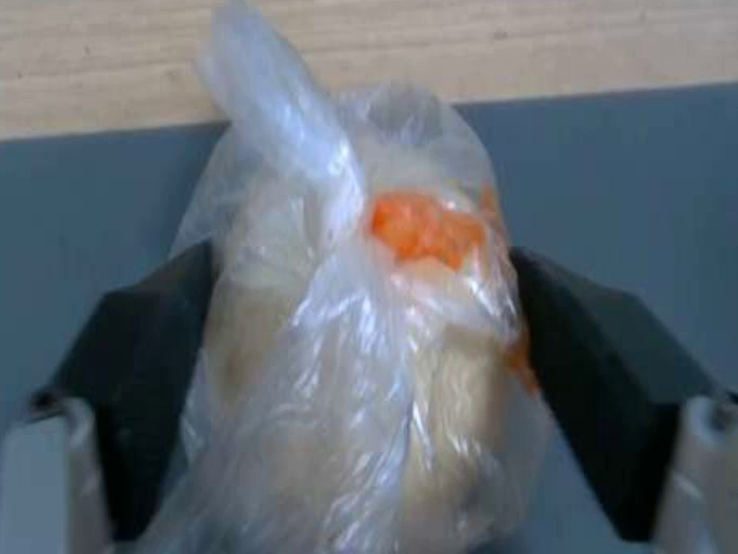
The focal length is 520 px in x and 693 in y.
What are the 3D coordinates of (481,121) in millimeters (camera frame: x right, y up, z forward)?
(39, 42, 189)

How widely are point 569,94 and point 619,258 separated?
58 millimetres

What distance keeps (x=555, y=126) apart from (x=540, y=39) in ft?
0.133

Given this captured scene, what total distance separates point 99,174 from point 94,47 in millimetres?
55

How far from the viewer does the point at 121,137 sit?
0.577 ft

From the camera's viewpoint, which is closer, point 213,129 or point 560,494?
point 560,494

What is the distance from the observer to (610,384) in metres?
0.090

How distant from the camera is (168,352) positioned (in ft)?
0.293

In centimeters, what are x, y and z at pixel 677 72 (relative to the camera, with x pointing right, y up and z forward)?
(11.9, 6.0, 21.1)

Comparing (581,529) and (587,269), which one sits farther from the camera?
(587,269)

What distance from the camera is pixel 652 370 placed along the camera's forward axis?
8.7cm

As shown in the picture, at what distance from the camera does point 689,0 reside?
232mm

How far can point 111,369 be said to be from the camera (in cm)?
7.7

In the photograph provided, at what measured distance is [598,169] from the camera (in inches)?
7.25

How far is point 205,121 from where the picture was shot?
0.181 metres

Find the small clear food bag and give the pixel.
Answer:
[357,342]

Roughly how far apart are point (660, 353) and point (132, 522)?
0.087 m

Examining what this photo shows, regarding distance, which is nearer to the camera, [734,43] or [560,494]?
[560,494]
